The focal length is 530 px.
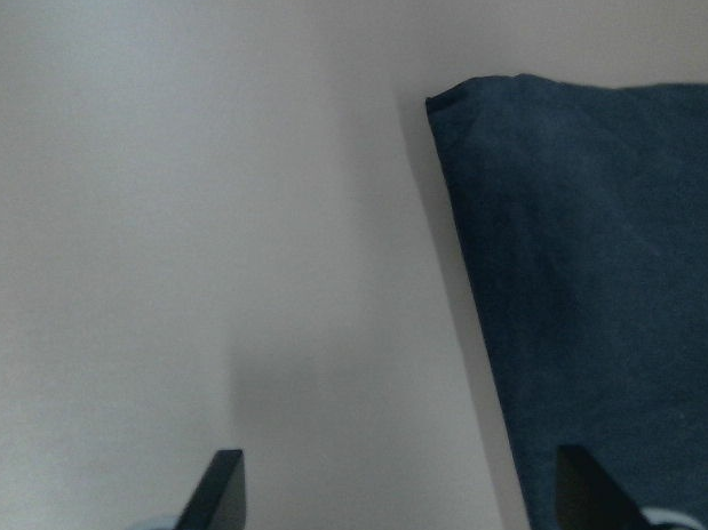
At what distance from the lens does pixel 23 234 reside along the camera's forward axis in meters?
0.22

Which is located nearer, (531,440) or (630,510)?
(630,510)

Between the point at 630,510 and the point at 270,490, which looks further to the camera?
the point at 270,490

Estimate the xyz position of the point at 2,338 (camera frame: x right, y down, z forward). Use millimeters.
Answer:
(-136, 29, 206)

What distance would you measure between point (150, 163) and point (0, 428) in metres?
0.12

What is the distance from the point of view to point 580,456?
0.13 meters

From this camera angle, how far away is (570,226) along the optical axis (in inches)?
9.98

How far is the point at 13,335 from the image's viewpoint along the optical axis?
0.21 meters

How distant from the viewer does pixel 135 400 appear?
0.679 ft

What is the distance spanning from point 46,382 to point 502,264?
0.640ft

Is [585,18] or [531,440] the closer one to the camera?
[531,440]

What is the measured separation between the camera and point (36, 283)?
0.702 ft

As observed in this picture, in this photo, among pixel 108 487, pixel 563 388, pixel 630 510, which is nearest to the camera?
pixel 630 510

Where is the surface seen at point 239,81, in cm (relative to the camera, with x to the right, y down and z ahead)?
(-5.5, -8.8, 25.6)

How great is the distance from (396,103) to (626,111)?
0.405ft

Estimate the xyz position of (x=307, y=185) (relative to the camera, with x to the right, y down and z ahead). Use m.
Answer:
(-0.022, -0.037, 0.245)

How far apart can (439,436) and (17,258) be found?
0.19 meters

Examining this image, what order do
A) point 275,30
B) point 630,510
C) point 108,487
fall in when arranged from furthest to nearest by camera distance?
1. point 275,30
2. point 108,487
3. point 630,510

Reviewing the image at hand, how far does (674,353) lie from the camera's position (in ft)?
0.79

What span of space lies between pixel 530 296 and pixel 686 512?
111mm

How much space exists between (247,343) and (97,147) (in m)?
0.11

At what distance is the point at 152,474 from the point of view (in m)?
0.20

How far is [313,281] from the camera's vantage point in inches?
9.12
